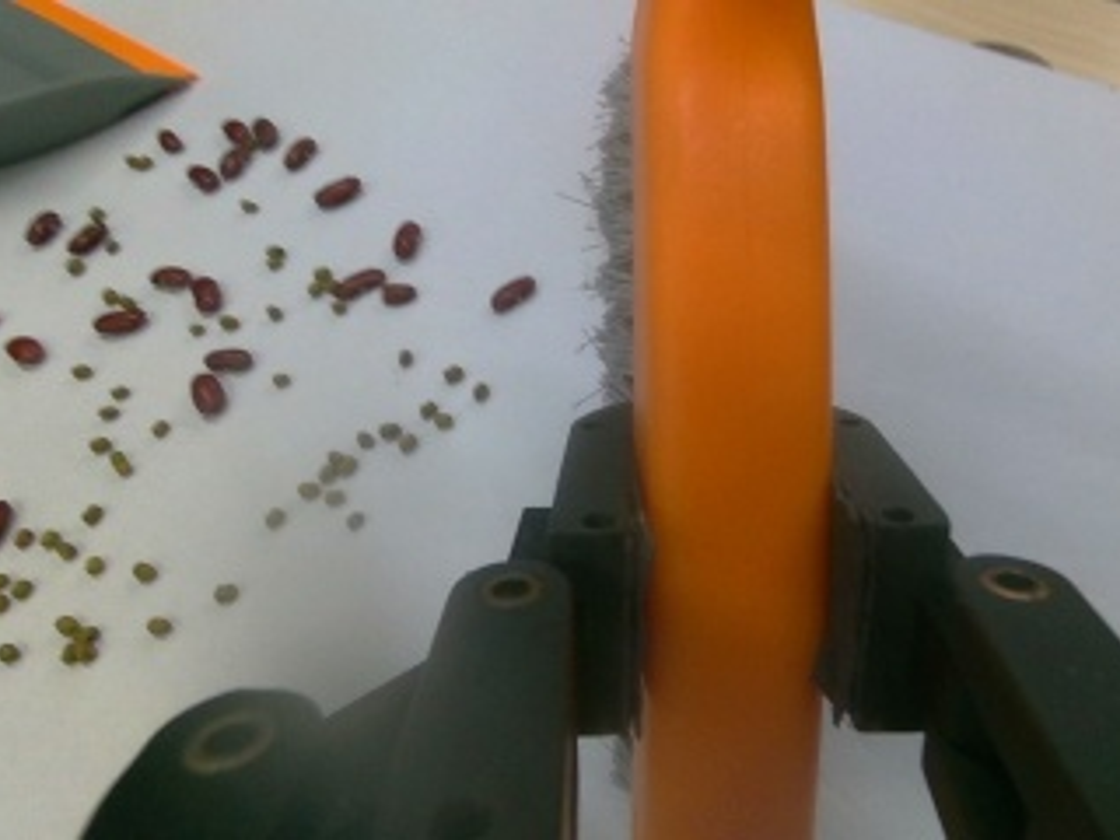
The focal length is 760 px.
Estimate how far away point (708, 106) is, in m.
0.083
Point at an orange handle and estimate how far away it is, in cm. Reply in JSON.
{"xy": [733, 421], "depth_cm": 8.0}
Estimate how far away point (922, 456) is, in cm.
20.8
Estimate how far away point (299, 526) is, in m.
0.206
